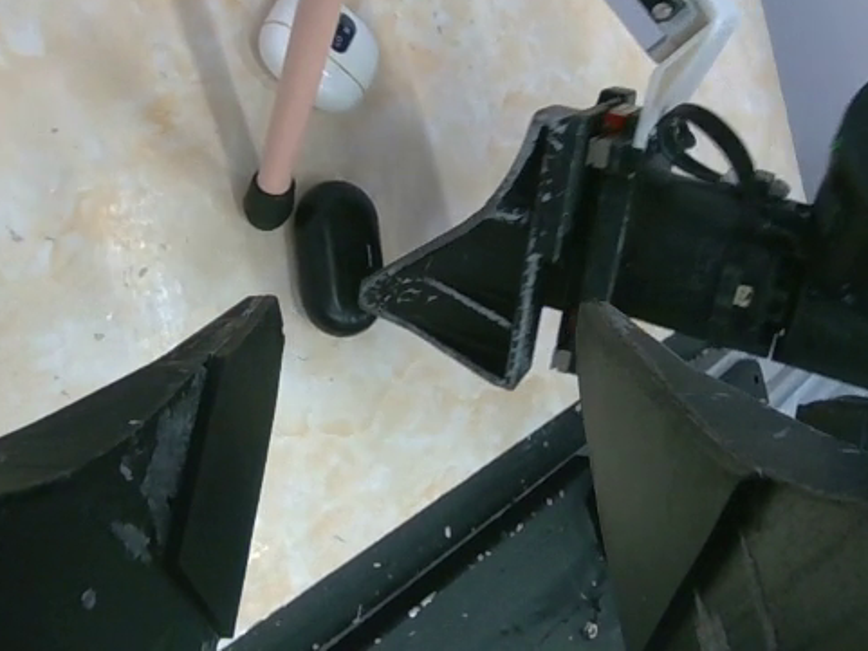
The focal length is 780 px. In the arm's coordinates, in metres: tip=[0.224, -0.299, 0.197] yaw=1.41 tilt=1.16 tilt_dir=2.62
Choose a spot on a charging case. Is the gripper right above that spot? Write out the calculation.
Charging case: pixel (354, 45)
Spot straight below the gripper: (108, 330)
Error right in the picture: about 0.087 m
Error up in the picture: about 0.125 m
Picture right, in the arm's axes = (cos(yaw), sin(yaw)) = (cos(1.41), sin(1.41)) = (0.160, 0.987)
Picture up, in the arm's axes = (-sin(yaw), cos(yaw)) = (-0.987, 0.160)
Move = error right * picture right + error up * picture up = 0.087 * (0.160, 0.987) + 0.125 * (-0.987, 0.160) = (-0.109, 0.106) m
Goal = tip + move = (0.224, -0.299) + (-0.109, 0.106) = (0.115, -0.193) m
Length of the move = sqrt((-0.109)^2 + 0.106^2) = 0.152 m
Lined up (within 0.02 m)? 0.152 >= 0.02, so no
